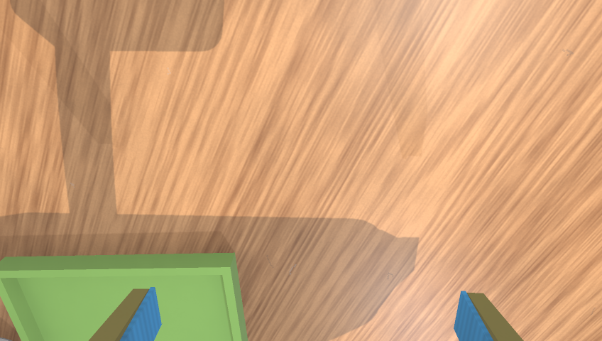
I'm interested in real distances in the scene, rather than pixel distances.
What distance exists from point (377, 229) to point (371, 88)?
6.4 cm

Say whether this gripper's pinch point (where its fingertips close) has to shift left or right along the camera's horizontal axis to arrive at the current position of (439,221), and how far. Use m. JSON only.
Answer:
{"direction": "right", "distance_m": 0.060}

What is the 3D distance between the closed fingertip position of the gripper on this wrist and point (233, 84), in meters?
0.09

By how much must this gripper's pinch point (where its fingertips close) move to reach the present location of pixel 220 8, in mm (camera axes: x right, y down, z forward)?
(-31, -108, 0)

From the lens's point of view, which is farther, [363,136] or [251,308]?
[251,308]

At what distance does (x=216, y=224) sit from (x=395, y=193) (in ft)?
0.27

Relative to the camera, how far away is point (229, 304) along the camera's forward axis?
0.18 meters

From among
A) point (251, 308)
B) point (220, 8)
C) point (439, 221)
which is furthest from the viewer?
point (251, 308)

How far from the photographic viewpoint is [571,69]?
0.14 metres

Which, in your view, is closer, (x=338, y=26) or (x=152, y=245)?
(x=338, y=26)

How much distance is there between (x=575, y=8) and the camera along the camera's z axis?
5.32 inches

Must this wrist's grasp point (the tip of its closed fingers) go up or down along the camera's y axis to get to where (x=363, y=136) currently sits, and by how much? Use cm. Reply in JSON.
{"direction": "up", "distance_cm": 6.4}

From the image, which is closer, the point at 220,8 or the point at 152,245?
the point at 220,8

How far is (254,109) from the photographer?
0.15m

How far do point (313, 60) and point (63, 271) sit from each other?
149mm

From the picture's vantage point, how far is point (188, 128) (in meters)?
0.16

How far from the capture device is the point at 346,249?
181 millimetres

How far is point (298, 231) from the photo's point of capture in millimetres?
178

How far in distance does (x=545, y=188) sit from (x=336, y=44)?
108mm

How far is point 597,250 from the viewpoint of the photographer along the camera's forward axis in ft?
0.57

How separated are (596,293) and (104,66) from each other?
24.2 cm

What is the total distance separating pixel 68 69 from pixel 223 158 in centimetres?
6.9

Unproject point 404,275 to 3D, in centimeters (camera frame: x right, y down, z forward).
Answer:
(5.0, 5.0, 18.5)

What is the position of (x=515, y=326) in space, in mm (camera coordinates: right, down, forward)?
(109, 79, 196)

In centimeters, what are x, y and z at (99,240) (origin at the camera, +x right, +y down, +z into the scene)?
(-9.6, 3.3, 18.5)

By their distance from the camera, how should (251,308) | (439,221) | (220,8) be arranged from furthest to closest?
(251,308) → (439,221) → (220,8)

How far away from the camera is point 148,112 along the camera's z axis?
0.516ft
